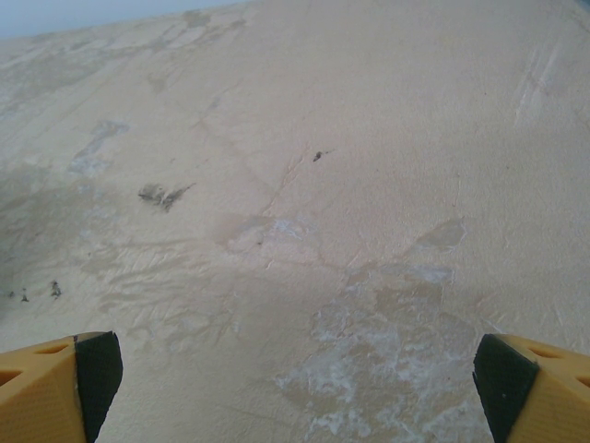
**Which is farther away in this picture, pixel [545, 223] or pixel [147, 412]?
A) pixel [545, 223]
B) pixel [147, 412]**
A

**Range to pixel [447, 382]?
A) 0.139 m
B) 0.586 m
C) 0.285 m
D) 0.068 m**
A

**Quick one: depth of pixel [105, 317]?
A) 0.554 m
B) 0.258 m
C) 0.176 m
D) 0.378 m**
C

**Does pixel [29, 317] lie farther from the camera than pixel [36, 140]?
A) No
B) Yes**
A

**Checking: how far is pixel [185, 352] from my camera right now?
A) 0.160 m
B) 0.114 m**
A

